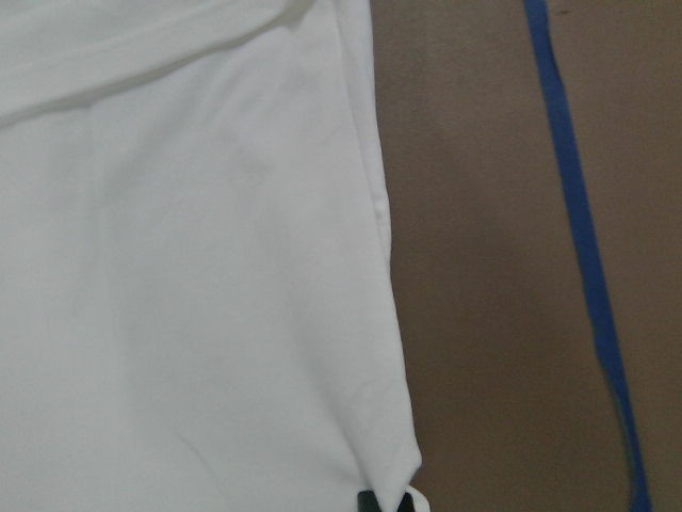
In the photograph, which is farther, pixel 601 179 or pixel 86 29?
pixel 86 29

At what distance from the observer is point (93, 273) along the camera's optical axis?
23.3 centimetres

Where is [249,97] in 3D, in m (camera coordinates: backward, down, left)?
(-0.232, -0.074, 0.043)

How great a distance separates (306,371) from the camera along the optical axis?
0.686 ft

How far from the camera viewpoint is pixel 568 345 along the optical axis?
0.21m

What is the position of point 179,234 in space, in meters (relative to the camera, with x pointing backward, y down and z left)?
(-0.231, -0.010, 0.076)

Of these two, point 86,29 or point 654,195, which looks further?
point 86,29

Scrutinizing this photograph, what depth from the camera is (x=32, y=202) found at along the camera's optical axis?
0.769 ft

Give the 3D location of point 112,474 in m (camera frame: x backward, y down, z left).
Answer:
(-0.223, 0.099, 0.104)

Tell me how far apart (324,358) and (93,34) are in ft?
0.63

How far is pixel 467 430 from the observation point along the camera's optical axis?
21.3 centimetres

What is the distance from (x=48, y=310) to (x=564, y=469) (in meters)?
0.24

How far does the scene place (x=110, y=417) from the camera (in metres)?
0.23

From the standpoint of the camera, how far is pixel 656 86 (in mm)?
220

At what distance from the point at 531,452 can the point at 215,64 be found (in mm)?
226

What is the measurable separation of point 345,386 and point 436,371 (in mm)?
43

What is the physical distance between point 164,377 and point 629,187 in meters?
0.23

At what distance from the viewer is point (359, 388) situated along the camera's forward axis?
0.655 ft

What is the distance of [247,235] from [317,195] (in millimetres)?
37

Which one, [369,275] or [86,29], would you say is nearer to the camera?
[369,275]

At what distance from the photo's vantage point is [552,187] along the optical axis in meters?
0.22
